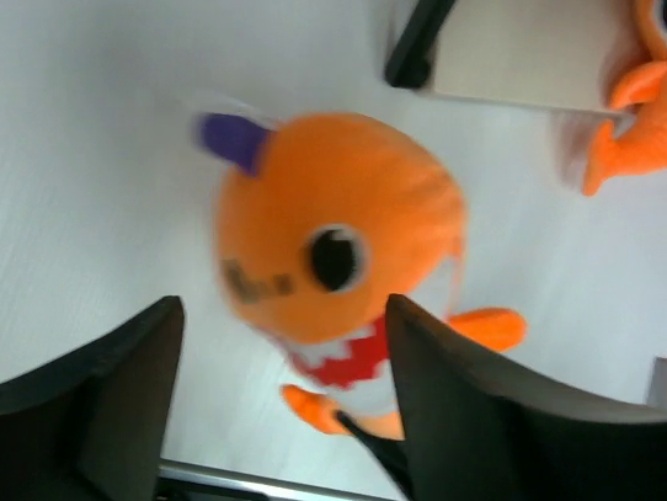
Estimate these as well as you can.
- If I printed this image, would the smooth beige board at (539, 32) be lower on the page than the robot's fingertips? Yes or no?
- No.
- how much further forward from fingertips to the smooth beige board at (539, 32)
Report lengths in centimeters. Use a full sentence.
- The smooth beige board at (539, 32) lies ahead of the gripper tips, along the gripper axis, by 28.3 cm.
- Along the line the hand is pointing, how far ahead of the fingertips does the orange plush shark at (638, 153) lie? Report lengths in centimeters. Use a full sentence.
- The forward offset of the orange plush shark at (638, 153) from the gripper's fingertips along the approach axis is 22.8 cm.
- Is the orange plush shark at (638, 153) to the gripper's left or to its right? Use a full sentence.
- To bring the tool in line with the orange plush shark at (638, 153), nudge it right.
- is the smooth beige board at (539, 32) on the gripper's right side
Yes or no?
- Yes
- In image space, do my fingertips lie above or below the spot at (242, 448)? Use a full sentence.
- The fingertips appear above the spot at (242, 448) in the image.
